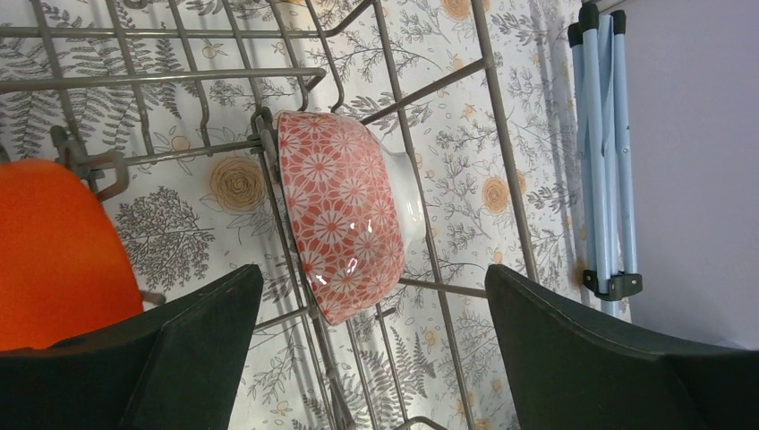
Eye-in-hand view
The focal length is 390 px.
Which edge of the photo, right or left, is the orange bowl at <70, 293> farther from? right
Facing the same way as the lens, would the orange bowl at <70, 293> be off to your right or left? left
